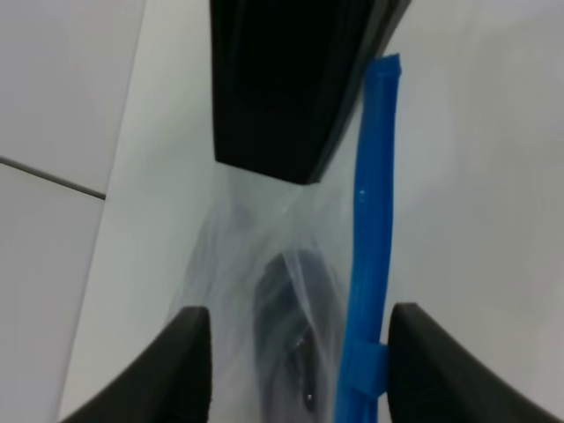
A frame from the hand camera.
- How far from the camera would you say pixel (539, 292) is?
- 0.178 metres.
- Next, the distance between pixel (59, 125) and pixel (184, 400).
- 0.346 metres.
- does pixel (135, 138) exceed 0.15 metres in distance from the camera
- Yes.
